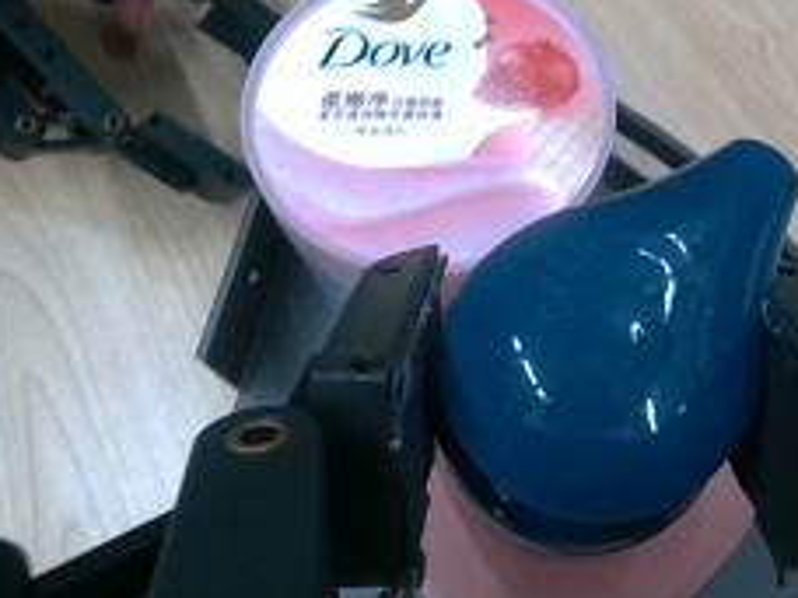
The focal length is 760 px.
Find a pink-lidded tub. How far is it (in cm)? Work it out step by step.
Position in the image: (428, 124)
Opposite edges: (276, 215), (573, 17)
Span in the image = √((573 - 276)² + (215 - 17)²) = 357 px
True span ≈ 9.6 cm
Distance = focal length × true span / span in the image = 760 × 9.6 / 357 = 20.4 cm
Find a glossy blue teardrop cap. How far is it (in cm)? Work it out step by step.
Position in the image: (603, 330)
Opposite edges: (564, 550), (635, 190)
Span in the image = √((635 - 564)² + (550 - 190)²) = 367 px
True span ≈ 4.5 cm
Distance = focal length × true span / span in the image = 760 × 4.5 / 367 = 9.3 cm
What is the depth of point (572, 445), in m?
0.083
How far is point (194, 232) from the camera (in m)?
0.259
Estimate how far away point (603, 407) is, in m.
0.083
